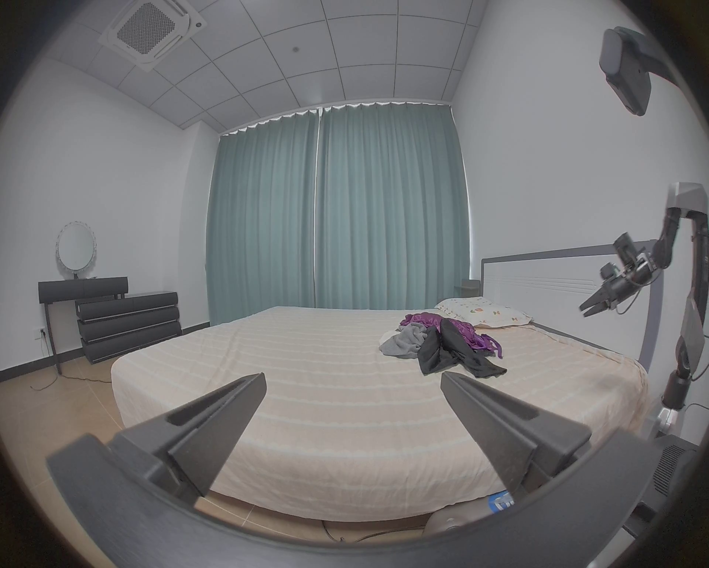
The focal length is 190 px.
Please report the distance between the lens and the surface at x=261, y=309.
(A) 3.7 ft (B) 7.1 ft
Answer:
B
Okay, the surface at x=375, y=382 versus the surface at x=356, y=298: which one's closer to the camera?
(A) the surface at x=375, y=382 (B) the surface at x=356, y=298
Answer:
A
Please tell me the depth of the surface at x=295, y=248 as seen from the camera.
(A) 6.7 ft (B) 2.3 ft (C) 4.0 ft (D) 1.4 ft
Answer:
A
Give me the depth of the surface at x=429, y=260.
(A) 6.3 ft (B) 2.9 ft
Answer:
A
Depth estimate for the surface at x=417, y=188, please.
(A) 18.0 ft (B) 6.1 ft (C) 10.5 ft (D) 30.9 ft
Answer:
B
So how far away from us is the surface at x=280, y=257 in this picture?
(A) 9.9 ft (B) 6.8 ft (C) 4.7 ft
Answer:
B
